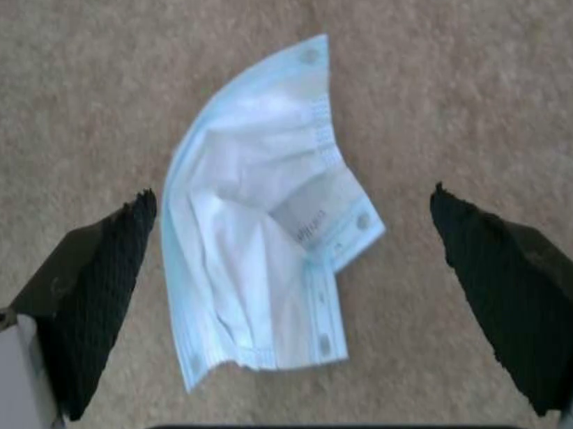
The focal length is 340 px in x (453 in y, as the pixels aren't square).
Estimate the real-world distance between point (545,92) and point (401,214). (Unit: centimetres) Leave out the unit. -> 9.0
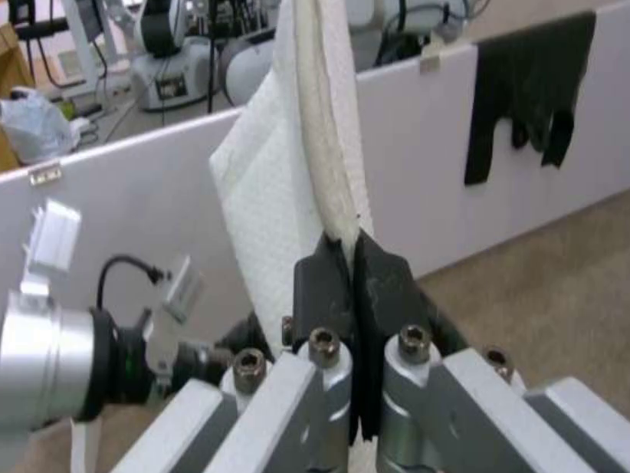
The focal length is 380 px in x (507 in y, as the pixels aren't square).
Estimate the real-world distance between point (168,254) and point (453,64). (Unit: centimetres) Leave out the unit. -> 60.4
